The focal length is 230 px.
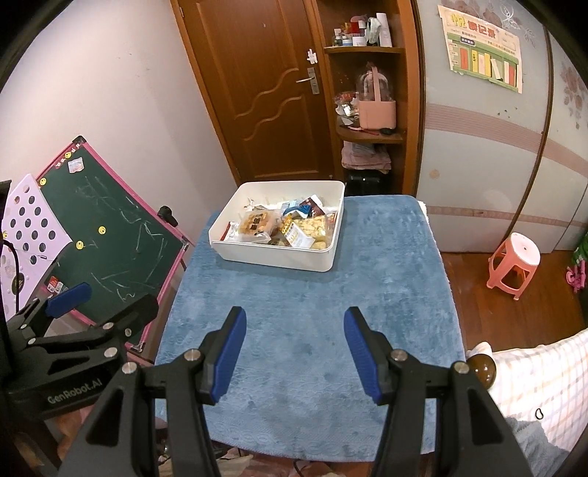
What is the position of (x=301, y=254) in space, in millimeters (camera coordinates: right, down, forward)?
(14, 3, 458)

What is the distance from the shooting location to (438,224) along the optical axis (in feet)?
3.467

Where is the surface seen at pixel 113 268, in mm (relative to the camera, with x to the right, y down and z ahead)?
(-630, 56, 591)

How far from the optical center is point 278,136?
4.915 ft

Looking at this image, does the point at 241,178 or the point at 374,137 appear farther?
the point at 241,178

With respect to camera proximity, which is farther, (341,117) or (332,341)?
(341,117)

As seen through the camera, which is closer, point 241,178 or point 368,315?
point 368,315

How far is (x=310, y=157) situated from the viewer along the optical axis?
5.222 feet

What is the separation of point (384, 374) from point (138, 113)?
1349mm

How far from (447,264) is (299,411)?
4.227ft

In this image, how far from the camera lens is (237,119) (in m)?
1.416

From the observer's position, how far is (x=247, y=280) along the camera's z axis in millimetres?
529

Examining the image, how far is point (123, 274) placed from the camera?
623mm

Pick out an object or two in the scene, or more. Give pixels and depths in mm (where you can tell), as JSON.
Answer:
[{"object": "yellow packet", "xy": [309, 229], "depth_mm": 528}, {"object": "checked cloth", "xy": [544, 385]}, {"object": "pink stool", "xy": [515, 264]}]

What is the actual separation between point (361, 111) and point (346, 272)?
2.599 ft

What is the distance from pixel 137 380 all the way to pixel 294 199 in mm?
636

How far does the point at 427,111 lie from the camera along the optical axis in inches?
24.96

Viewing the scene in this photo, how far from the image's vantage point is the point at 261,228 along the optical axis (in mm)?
506
